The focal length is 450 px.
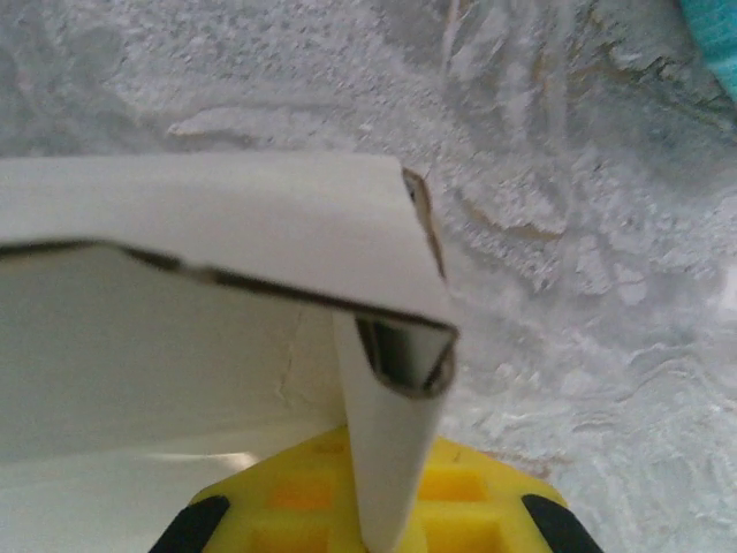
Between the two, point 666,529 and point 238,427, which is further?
point 666,529

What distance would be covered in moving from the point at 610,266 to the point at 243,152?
123 mm

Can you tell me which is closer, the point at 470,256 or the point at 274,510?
the point at 274,510

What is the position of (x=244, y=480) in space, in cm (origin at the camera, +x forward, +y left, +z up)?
(6.9, 1.9, -3.2)

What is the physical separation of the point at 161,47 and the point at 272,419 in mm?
103

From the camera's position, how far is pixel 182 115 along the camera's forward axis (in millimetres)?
115

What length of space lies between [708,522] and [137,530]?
0.20 m

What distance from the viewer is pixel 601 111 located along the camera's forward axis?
0.479 feet

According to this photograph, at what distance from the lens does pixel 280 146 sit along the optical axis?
122mm

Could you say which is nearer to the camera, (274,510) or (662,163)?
(274,510)

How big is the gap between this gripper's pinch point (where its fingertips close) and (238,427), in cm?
5.1

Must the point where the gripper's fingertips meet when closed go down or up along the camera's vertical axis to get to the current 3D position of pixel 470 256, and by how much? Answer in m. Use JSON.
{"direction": "up", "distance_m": 0.042}

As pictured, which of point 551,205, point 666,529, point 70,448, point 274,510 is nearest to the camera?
point 274,510

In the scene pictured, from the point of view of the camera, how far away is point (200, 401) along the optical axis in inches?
4.81

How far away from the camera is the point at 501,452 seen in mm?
146

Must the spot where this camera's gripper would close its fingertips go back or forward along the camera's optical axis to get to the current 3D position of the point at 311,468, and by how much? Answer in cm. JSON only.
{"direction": "back", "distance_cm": 2.1}

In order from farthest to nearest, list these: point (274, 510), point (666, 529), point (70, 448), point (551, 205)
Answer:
point (666, 529) → point (551, 205) → point (70, 448) → point (274, 510)

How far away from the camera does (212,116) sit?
0.12 metres

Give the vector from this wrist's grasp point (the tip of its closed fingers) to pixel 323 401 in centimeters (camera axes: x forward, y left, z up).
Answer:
(3.5, 1.4, 0.0)

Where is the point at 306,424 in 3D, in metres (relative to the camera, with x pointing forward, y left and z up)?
(0.130, 0.018, -0.043)

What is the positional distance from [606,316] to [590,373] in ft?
0.07

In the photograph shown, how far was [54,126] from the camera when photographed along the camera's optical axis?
10.8 centimetres

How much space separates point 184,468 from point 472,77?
0.462 feet

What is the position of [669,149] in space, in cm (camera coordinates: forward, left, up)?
(15.4, -10.4, 4.4)

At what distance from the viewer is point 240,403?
12.5 centimetres

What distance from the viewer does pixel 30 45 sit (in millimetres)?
106

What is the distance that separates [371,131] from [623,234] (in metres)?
0.09
